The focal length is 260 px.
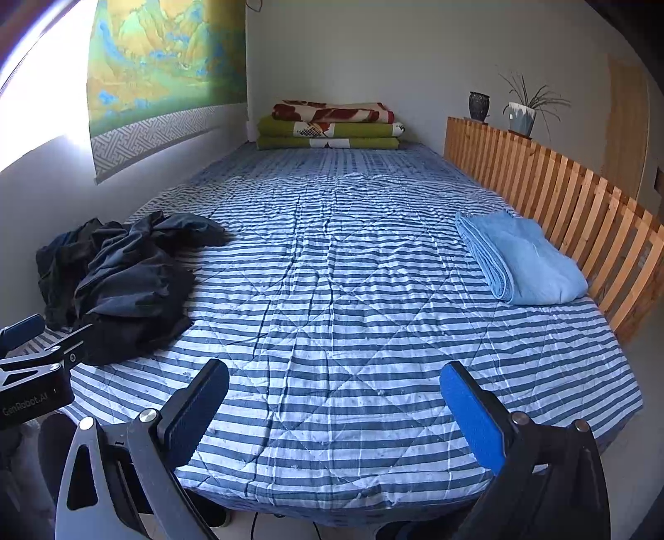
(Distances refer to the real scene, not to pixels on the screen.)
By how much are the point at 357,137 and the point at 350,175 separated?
2.229 feet

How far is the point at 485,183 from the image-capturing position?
2.879 feet

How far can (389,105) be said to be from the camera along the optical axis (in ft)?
4.675

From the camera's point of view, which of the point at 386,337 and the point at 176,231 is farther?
the point at 176,231

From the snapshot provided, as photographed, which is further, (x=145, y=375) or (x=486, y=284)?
(x=486, y=284)

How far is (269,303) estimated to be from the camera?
37.9cm

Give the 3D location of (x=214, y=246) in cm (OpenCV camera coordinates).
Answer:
(-25.6, -8.6, 51.0)

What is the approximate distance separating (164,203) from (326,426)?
3.100 feet

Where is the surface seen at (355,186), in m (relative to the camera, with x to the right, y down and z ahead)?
(0.071, -0.312, 0.758)

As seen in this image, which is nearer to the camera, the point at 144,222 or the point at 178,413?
the point at 178,413

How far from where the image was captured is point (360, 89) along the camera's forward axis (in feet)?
4.542

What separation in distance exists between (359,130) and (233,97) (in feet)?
3.018

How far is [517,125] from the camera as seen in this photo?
0.698 meters

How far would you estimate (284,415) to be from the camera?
241 millimetres

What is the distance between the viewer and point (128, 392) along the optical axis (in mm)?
248

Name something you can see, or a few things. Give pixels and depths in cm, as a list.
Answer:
- blue cloth (523,258): 42.9 cm
- pants (125,283): 30.8 cm

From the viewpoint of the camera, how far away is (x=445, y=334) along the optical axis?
324 millimetres

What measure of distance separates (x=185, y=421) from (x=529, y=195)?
0.944m
